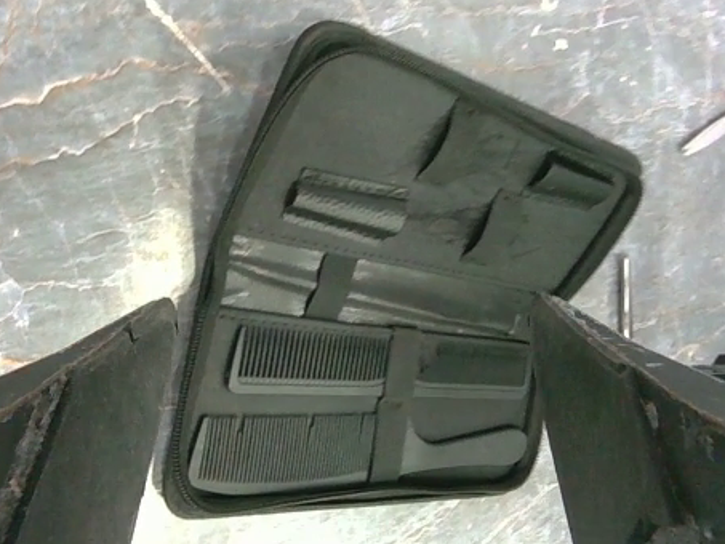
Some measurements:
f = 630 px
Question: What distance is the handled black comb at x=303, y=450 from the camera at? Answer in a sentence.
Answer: From the viewpoint of this photo, the handled black comb at x=303, y=450 is 11.3 inches away.

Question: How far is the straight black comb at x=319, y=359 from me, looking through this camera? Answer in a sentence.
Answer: Relative to the camera, the straight black comb at x=319, y=359 sits at a depth of 11.4 inches.

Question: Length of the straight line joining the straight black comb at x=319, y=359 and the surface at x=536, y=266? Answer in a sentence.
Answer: The 3D distance between the straight black comb at x=319, y=359 and the surface at x=536, y=266 comes to 5.4 inches.

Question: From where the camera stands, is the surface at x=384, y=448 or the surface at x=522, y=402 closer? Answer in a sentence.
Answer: Of the surface at x=522, y=402 and the surface at x=384, y=448, the one nearer the lens is the surface at x=384, y=448.

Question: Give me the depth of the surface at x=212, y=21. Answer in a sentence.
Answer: In this image, the depth of the surface at x=212, y=21 is roughly 9.6 inches.

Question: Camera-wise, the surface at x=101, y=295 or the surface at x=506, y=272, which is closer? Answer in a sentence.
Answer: The nearer to the camera, of the surface at x=101, y=295 and the surface at x=506, y=272, is the surface at x=101, y=295.

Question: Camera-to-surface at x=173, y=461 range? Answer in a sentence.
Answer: The estimated depth of the surface at x=173, y=461 from the camera is 10.0 inches.

